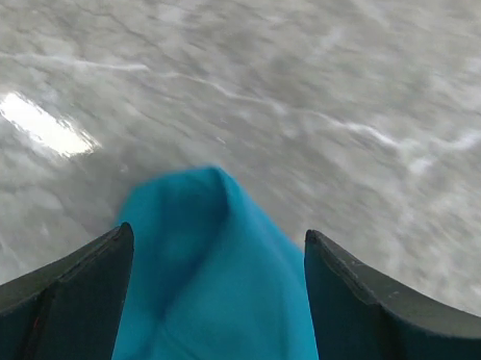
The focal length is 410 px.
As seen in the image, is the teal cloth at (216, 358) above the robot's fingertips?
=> no
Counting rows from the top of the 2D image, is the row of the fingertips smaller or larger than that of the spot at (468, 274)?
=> smaller
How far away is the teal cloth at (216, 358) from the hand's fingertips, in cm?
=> 7.5
